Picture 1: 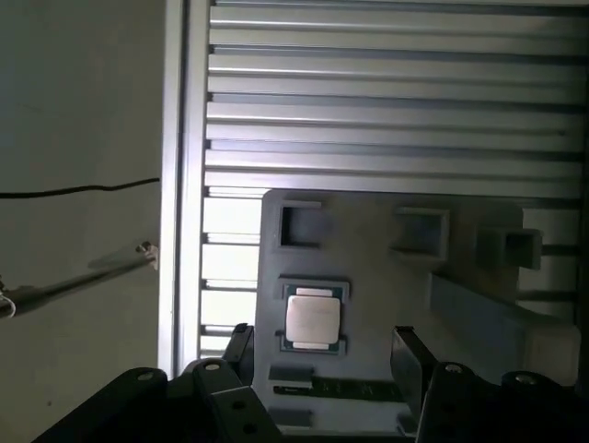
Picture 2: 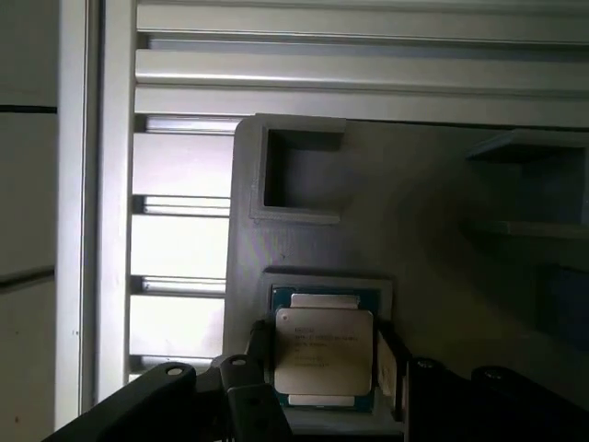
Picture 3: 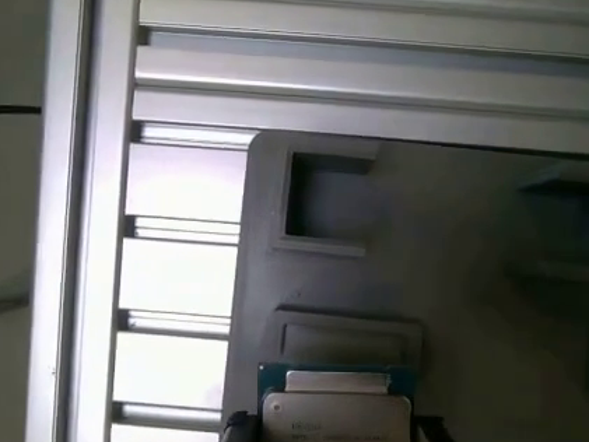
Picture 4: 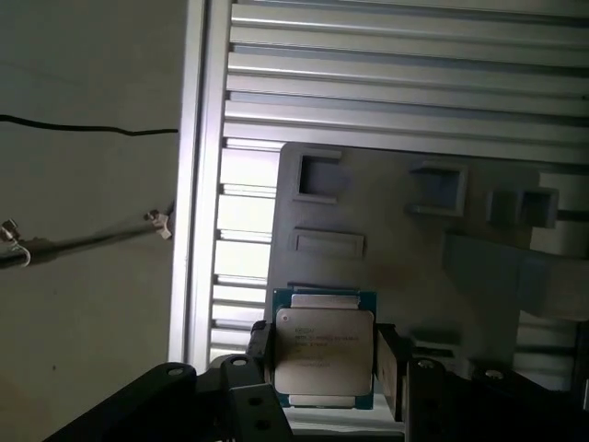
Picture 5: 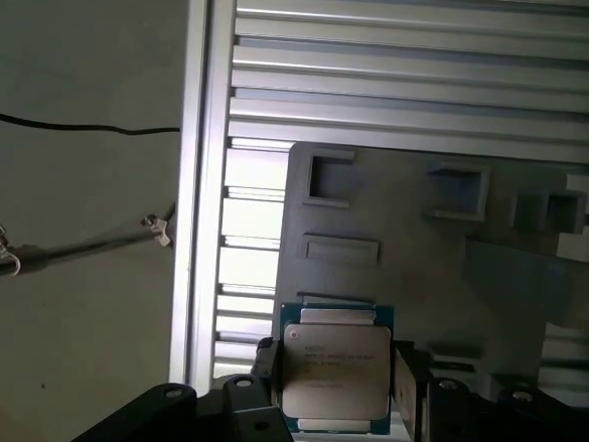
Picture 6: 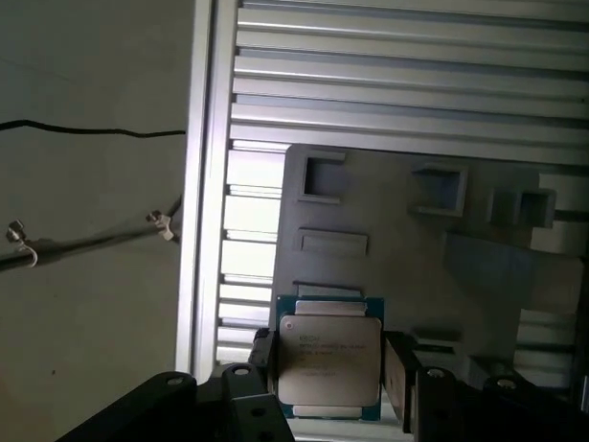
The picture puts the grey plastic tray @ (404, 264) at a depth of 13 inches.
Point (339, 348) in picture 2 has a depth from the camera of 6 inches.
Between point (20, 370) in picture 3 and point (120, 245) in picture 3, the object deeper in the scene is point (20, 370) in picture 3.
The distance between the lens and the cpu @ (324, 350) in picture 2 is 6 inches.
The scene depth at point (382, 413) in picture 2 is 6 inches.
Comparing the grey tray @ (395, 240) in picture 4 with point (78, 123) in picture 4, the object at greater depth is point (78, 123) in picture 4.
